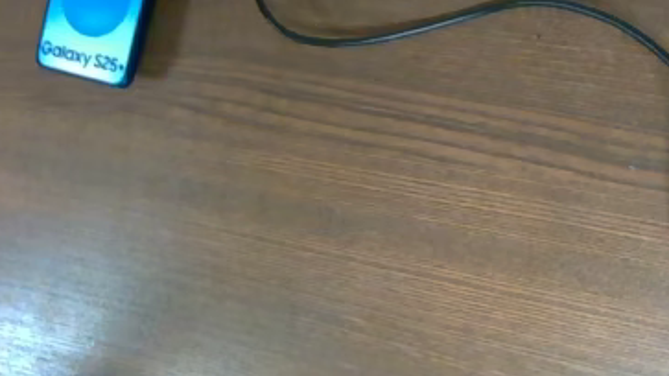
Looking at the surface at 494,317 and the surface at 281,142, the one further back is the surface at 281,142.
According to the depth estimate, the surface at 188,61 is 404 millimetres from the camera.
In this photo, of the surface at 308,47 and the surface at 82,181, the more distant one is the surface at 82,181.
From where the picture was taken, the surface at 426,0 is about 348 millimetres away.
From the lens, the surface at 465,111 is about 338 millimetres away.
